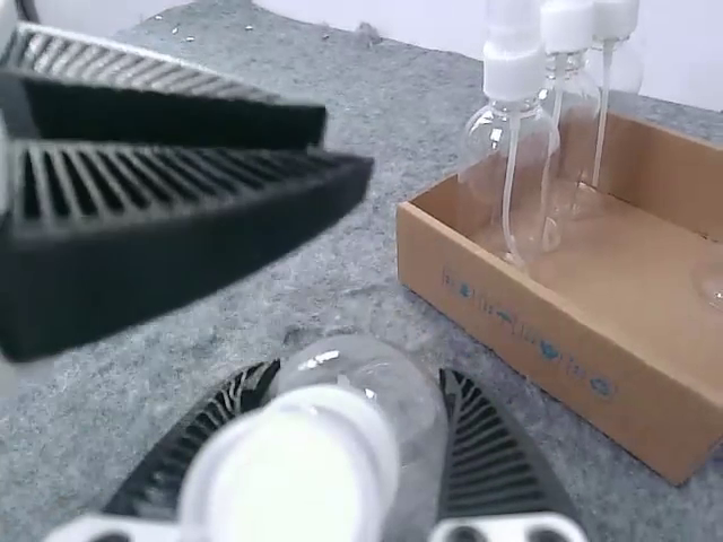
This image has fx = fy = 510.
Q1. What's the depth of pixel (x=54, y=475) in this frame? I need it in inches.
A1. Depth: 8.5 inches.

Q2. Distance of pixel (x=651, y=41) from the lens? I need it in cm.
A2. Close to 39.9 centimeters.

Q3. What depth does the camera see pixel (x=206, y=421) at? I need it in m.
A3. Close to 0.101 meters.

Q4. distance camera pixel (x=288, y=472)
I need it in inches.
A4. Close to 3.1 inches.

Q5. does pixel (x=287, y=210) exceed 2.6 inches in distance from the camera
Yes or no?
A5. Yes

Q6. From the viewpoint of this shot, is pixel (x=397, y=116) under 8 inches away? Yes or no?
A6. No

